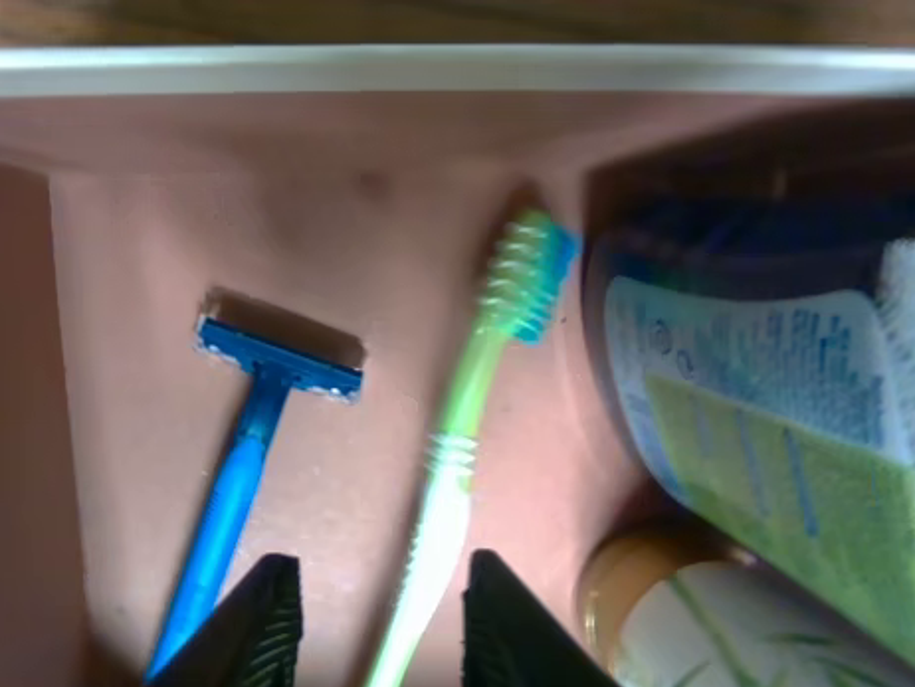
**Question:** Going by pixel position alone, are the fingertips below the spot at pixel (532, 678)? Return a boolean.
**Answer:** False.

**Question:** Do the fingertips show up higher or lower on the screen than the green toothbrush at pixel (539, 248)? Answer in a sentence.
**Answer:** In the image, the fingertips appear lower than the green toothbrush at pixel (539, 248).

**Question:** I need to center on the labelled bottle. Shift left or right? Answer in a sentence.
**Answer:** It's right for the labelled bottle.

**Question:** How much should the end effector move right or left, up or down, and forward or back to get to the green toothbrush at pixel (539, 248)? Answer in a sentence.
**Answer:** It needs 0.044 meters to the right, 0.026 meters up and 0.085 meters forward.

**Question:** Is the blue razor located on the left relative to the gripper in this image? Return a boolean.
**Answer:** True

